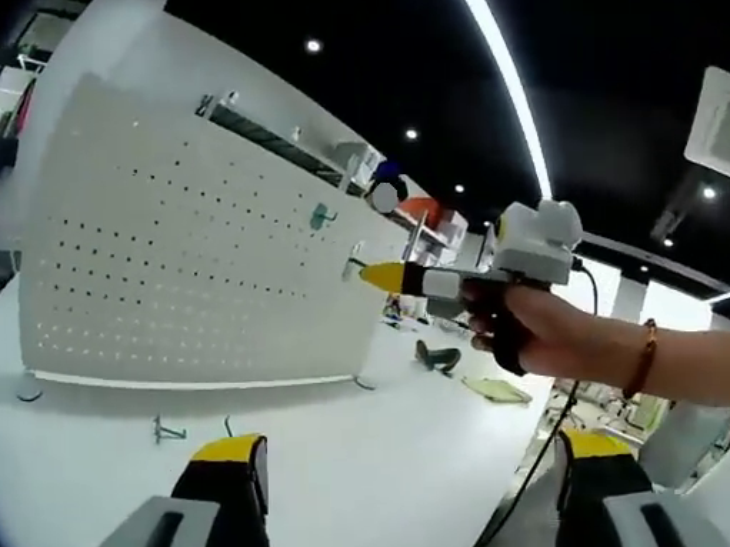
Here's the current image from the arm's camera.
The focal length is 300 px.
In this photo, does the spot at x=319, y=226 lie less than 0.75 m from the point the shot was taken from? yes
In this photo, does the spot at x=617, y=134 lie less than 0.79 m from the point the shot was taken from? no
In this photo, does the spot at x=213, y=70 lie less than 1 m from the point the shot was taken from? no
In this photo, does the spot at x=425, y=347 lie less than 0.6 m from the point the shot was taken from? no
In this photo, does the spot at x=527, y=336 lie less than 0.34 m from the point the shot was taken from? yes
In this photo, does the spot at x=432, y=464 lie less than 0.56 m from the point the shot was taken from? yes
